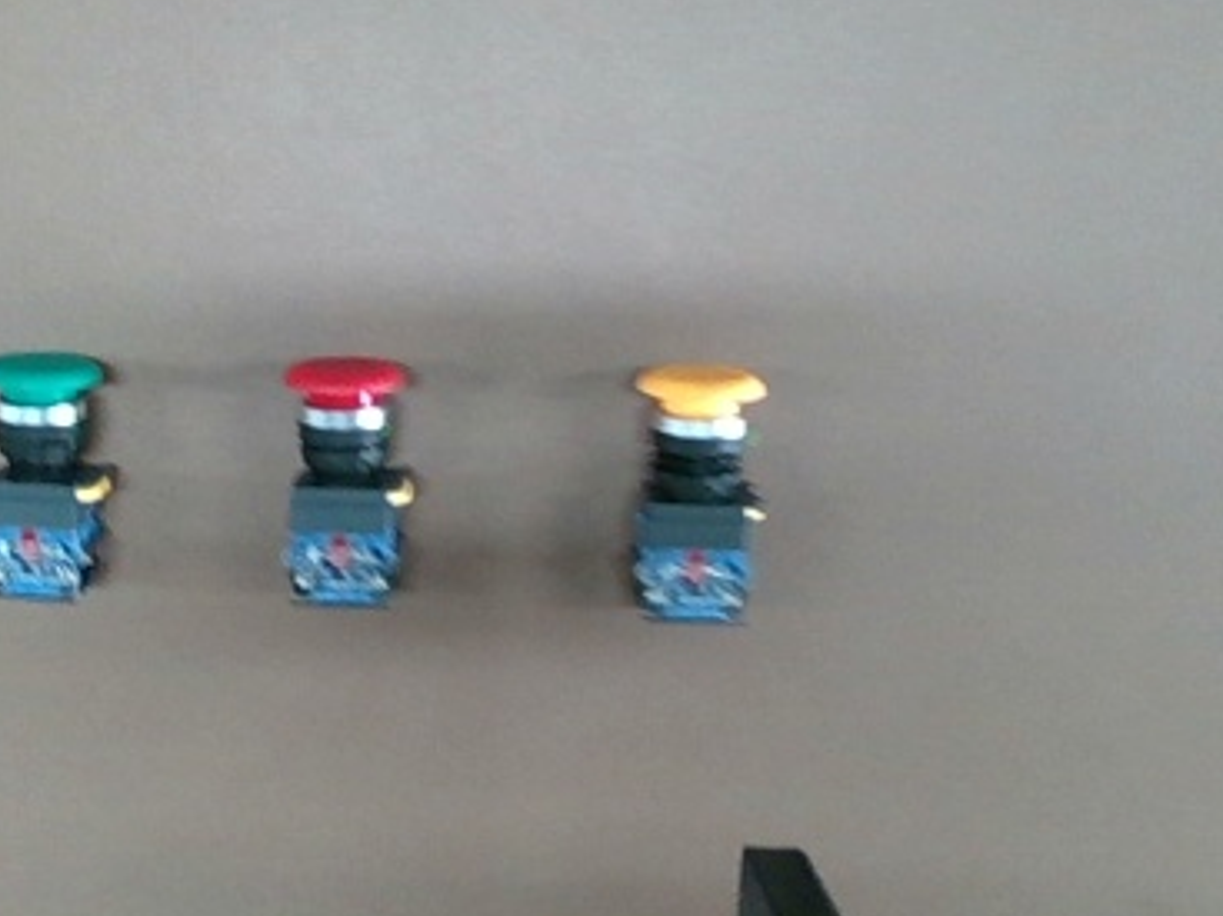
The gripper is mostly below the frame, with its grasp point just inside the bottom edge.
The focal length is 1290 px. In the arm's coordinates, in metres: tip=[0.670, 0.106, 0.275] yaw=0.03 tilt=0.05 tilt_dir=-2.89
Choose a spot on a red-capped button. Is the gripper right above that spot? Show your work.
Red-capped button: at (334, 381)
Spot straight below the gripper: (460, 481)
Error right in the picture ~ -0.038 m
Error up in the picture ~ 0.038 m
Picture right, in the arm's axes = (cos(yaw), sin(yaw)) = (cos(0.03), sin(0.03)) = (1.000, 0.030)
Picture up, in the arm's axes = (-sin(yaw), cos(yaw)) = (-0.030, 1.000)
Move = error right * picture right + error up * picture up = -0.038 * (1.000, 0.030) + 0.038 * (-0.030, 1.000) = (-0.039, 0.037) m
Target = tip + move = (0.670, 0.106) + (-0.039, 0.037) = (0.631, 0.143) m
Length of the move = sqrt((-0.039)**2 + 0.037**2) = 0.054 m
Lined up (within 0.02 m)? 0.054 >= 0.02, so no
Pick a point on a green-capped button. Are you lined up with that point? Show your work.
Green-capped button: at (24, 374)
Spot straight below the gripper: (460, 481)
Error right in the picture ~ -0.138 m
Error up in the picture ~ 0.040 m
Picture right, in the arm's axes = (cos(yaw), sin(yaw)) = (cos(0.03), sin(0.03)) = (1.000, 0.030)
Picture up, in the arm's axes = (-sin(yaw), cos(yaw)) = (-0.030, 1.000)
Move = error right * picture right + error up * picture up = -0.138 * (1.000, 0.030) + 0.040 * (-0.030, 1.000) = (-0.139, 0.036) m
Target = tip + move = (0.670, 0.106) + (-0.139, 0.036) = (0.531, 0.142) m
Length of the move = sqrt((-0.139)**2 + 0.036**2) = 0.144 m
Lined up (within 0.02 m)? 0.144 >= 0.02, so no
